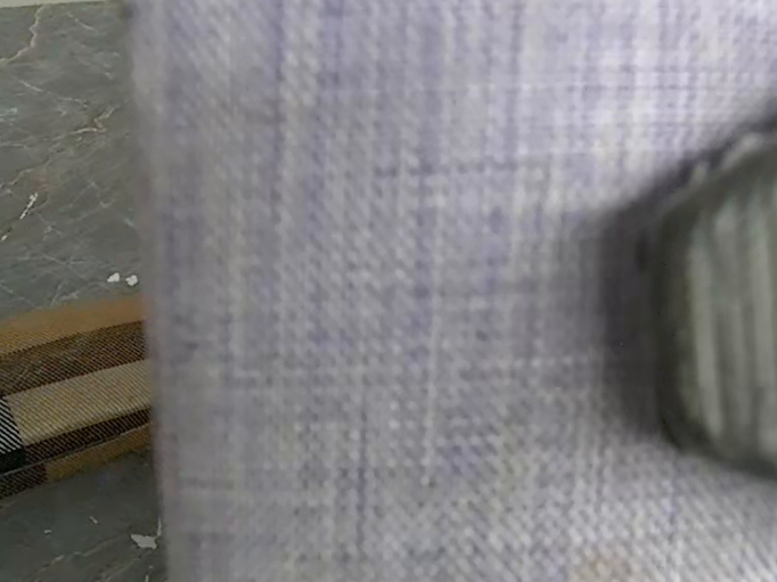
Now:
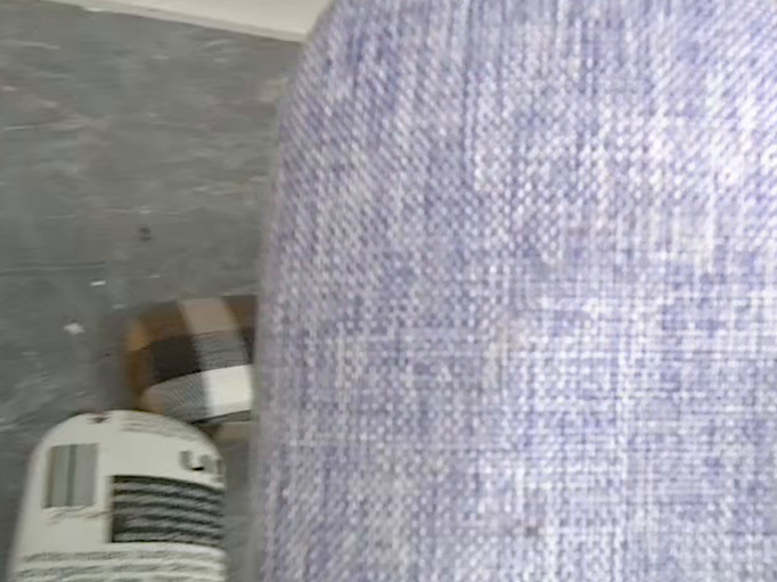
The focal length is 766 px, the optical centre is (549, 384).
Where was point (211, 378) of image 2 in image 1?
out of view
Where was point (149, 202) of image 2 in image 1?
out of view
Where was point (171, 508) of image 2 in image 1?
out of view
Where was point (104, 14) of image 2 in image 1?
out of view
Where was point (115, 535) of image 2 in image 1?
out of view
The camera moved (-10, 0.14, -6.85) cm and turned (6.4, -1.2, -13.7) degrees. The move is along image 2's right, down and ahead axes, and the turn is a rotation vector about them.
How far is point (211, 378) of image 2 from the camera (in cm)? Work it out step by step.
In image 1: out of view, so can't triangulate
Depth ~ 29.9 cm
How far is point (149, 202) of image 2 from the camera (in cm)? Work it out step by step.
In image 1: out of view, so can't triangulate
Depth ~ 38.5 cm
